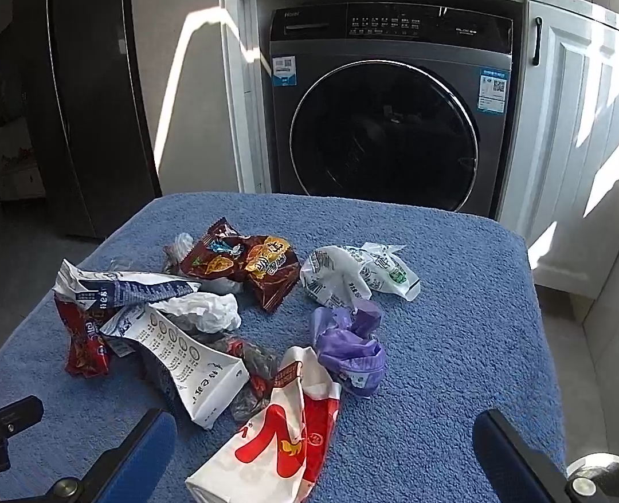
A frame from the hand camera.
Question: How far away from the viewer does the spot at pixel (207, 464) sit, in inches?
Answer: 6.8 in

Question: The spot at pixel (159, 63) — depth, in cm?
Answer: 85.2 cm

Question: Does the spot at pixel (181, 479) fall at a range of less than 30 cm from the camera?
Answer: yes

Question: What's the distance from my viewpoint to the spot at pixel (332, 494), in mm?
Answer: 179 mm

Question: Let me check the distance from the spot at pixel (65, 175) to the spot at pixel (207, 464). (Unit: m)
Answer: 1.677 m

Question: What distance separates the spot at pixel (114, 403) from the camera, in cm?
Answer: 24.3 cm

